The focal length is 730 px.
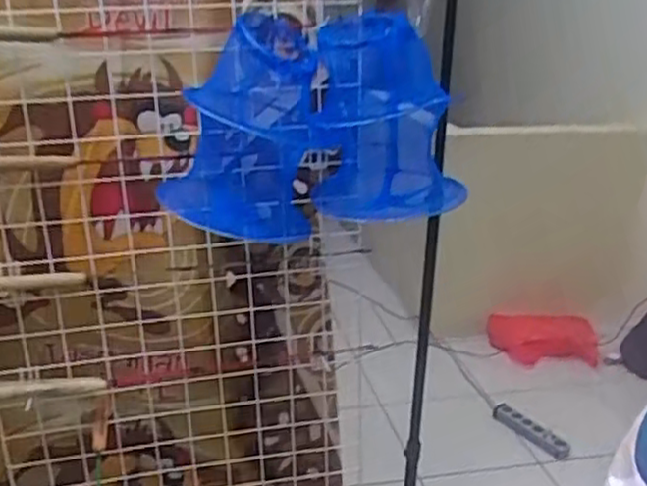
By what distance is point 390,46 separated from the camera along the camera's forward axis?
3.230 ft

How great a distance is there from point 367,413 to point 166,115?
42.20 inches

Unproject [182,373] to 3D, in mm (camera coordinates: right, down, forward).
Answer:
(-230, 212, 1185)

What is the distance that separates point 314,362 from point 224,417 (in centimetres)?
17.9

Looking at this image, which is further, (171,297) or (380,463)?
(380,463)

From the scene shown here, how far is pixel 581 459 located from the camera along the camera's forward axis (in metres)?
2.272

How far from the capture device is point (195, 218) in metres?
1.074

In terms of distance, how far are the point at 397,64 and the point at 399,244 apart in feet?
1.050

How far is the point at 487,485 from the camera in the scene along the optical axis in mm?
2052

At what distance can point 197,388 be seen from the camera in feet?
3.996

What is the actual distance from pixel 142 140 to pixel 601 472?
183.6 cm

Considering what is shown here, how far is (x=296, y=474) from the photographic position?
1319 millimetres

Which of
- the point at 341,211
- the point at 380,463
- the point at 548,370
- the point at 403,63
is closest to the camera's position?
the point at 403,63

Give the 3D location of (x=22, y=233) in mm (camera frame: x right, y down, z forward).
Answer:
(-453, -15, 1095)

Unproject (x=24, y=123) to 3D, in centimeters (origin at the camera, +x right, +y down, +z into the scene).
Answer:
(-41.9, -16.8, 102.1)

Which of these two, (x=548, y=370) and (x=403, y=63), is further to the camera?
(x=548, y=370)

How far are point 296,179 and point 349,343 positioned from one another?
41.3 centimetres

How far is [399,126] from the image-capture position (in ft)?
3.406

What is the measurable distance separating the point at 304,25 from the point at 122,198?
0.382 meters

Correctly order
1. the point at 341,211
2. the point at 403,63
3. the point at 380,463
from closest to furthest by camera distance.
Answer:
the point at 403,63 → the point at 341,211 → the point at 380,463

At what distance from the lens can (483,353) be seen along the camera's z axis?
9.475 feet

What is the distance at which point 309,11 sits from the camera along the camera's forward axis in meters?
1.047
